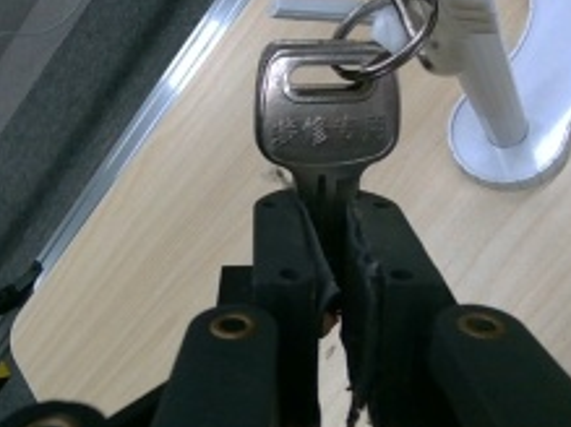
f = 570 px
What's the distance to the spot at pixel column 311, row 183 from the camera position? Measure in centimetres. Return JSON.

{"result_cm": 11.6}

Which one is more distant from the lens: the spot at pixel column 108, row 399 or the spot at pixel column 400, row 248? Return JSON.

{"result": "spot at pixel column 108, row 399"}

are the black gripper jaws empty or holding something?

They're holding something between them.

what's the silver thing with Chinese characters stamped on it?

a metal key

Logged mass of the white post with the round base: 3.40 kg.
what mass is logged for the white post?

The logged mass is 3.40 kg.

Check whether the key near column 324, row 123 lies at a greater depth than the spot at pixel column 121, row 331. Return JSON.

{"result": false}

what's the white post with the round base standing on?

It's standing on a light wood-look tabletop.

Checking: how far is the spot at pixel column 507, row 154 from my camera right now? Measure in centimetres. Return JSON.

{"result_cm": 28.9}

